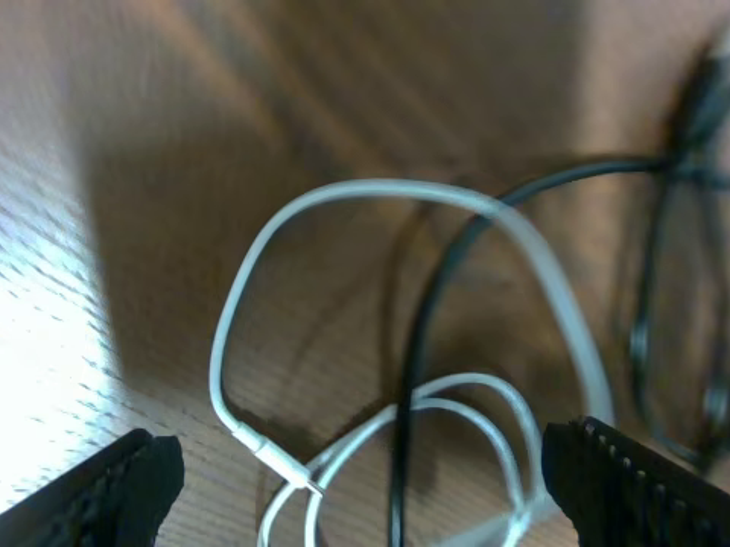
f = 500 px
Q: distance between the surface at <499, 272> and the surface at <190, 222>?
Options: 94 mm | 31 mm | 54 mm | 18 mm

94 mm

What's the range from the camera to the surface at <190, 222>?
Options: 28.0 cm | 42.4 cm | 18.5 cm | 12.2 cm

12.2 cm

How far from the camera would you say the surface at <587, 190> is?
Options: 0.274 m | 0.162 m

0.162 m

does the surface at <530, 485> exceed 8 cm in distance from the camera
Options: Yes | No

Yes

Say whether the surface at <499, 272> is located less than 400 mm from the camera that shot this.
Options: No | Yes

Yes

